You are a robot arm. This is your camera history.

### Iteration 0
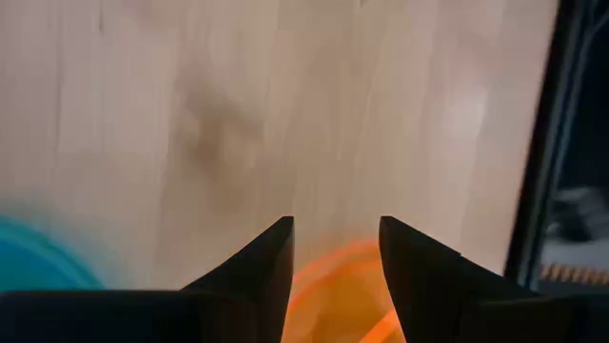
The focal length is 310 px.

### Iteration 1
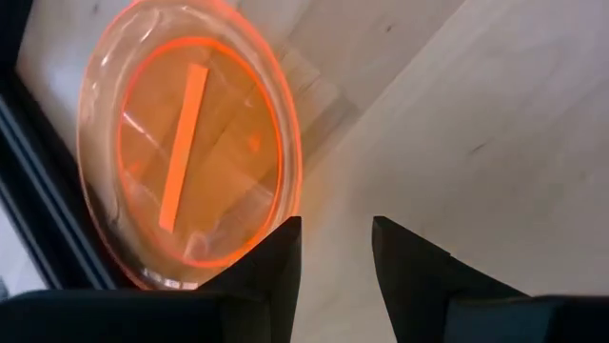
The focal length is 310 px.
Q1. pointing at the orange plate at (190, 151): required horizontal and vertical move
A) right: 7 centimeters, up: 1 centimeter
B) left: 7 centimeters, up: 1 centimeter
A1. B

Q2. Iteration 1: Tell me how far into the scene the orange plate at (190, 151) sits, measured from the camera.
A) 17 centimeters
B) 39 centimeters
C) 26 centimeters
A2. A

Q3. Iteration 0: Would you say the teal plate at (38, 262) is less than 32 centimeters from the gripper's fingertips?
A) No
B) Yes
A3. B

